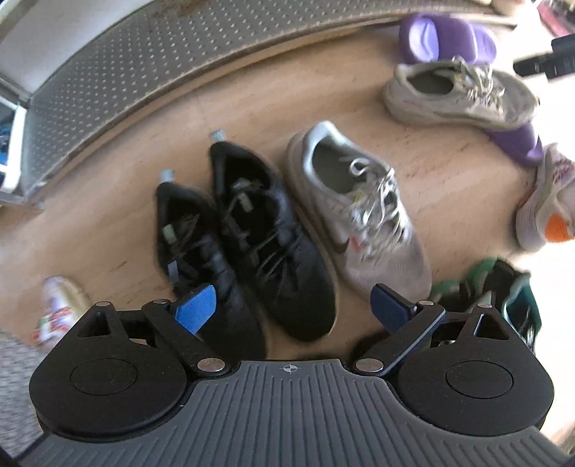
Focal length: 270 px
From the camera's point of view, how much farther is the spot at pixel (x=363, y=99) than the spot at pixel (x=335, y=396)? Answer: 11.9 in.
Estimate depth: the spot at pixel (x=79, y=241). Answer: 14.0 in.
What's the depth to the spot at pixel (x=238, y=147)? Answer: 10.2 in.
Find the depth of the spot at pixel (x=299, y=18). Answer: 12.9 in.
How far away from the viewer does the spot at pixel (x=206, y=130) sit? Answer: 14.2 in.
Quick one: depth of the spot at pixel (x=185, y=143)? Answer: 14.2 in.
